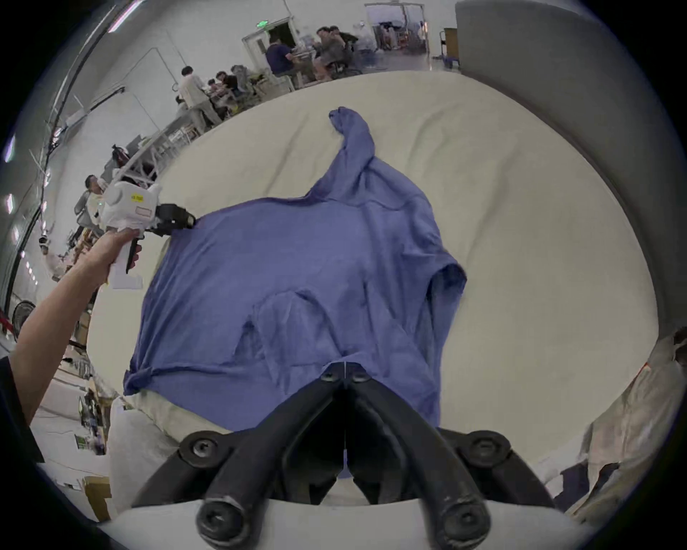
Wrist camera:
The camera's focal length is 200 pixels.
Q: In this photo, does the surface at (456, 368) lie less than 9.2 centimeters from the point the shot was taken from?
A: Nope.
Q: Report the depth value at the surface at (319, 104).
A: Estimated at 54.4 centimeters.
Q: How far away from the viewer does the surface at (464, 128) sit?
A: 31.8 centimeters from the camera.
Q: Along the viewing direction, how far away is the surface at (221, 125)?
A: It's 87.9 centimeters away.
Q: As seen in the photo, which lies farther from the camera: the surface at (349, 330) or the surface at (217, 252)?
A: The surface at (217, 252) is deeper.
Q: What's the z-distance of the surface at (210, 276) from the camera?
A: Roughly 27.1 centimeters.
Q: Measure how far the surface at (210, 276) and the surface at (319, 104) are from each other.
A: Around 66.9 centimeters.
